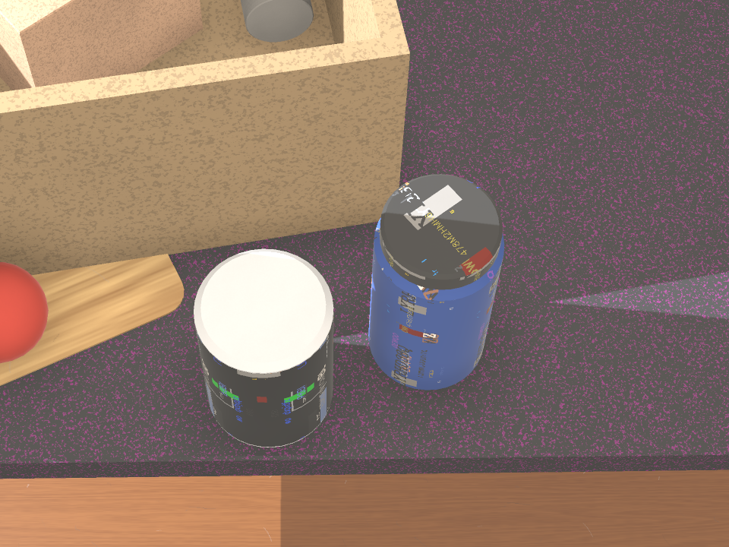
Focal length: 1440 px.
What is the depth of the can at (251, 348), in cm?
78.0
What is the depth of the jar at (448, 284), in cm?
78.3
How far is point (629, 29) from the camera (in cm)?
99.5
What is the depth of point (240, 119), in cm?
79.0
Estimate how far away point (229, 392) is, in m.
0.78
